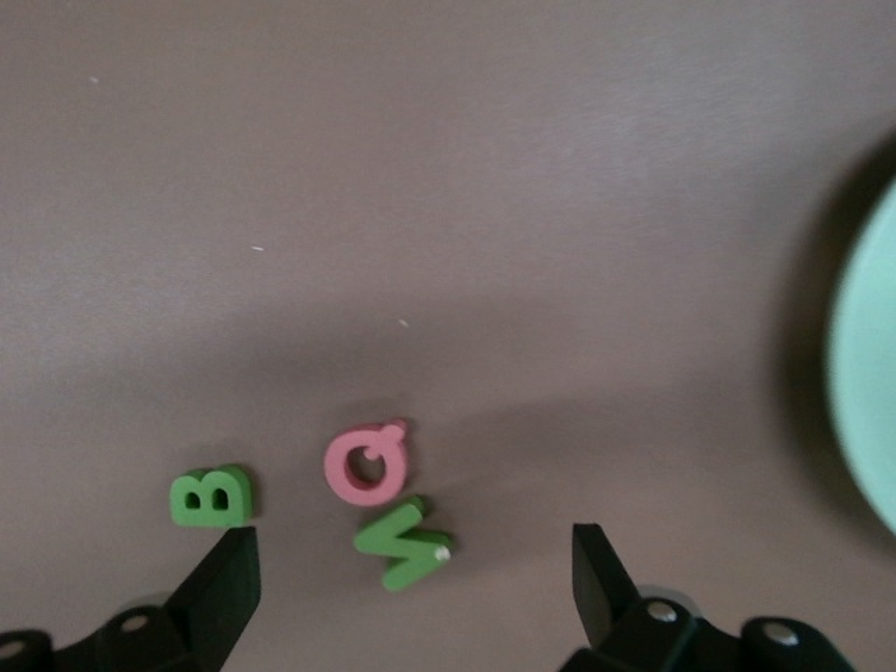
So is the green plate at (863, 321) left of the fingers, or right of them? The side of the gripper that the green plate at (863, 321) is on is the right.
How would you describe where the pink letter at (381, 440) is, relative to the fingers, on all three gripper axes? The displacement from the fingertips to the pink letter at (381, 440) in the end-effector frame is 1.6 centimeters to the left, 1.4 centimeters up and 5.2 centimeters forward.
